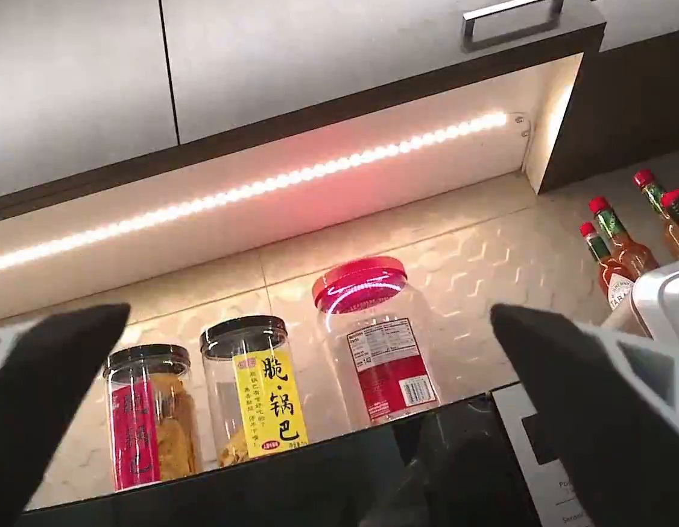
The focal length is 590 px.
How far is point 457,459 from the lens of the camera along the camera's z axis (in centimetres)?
37.6

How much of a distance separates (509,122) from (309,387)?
16.64 inches

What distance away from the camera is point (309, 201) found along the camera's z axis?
78.1 cm

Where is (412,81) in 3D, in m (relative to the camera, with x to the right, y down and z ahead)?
(0.076, -0.178, 0.570)

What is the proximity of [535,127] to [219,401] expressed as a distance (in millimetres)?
524

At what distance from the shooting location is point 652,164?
2.889 ft

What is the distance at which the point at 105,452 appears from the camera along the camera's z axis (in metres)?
0.727

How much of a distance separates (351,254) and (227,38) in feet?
1.204

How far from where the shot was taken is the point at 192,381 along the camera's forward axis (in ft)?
2.259

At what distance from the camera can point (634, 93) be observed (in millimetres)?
698

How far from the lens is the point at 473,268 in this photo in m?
0.838

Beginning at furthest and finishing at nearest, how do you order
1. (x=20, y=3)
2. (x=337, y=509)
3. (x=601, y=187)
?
(x=601, y=187)
(x=20, y=3)
(x=337, y=509)

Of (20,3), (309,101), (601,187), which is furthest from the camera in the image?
(601,187)

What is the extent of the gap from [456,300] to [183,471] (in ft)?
1.370

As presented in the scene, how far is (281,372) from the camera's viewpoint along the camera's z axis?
61.6 cm

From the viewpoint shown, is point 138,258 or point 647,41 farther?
point 138,258

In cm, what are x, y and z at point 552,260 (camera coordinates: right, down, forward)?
(29.7, 0.1, 82.4)

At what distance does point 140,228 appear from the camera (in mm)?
724

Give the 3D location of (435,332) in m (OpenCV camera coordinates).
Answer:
(0.130, 0.095, 0.806)

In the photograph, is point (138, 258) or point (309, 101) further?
point (138, 258)

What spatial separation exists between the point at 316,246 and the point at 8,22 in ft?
1.702

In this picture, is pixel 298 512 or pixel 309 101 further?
pixel 309 101

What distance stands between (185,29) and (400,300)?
44.7cm
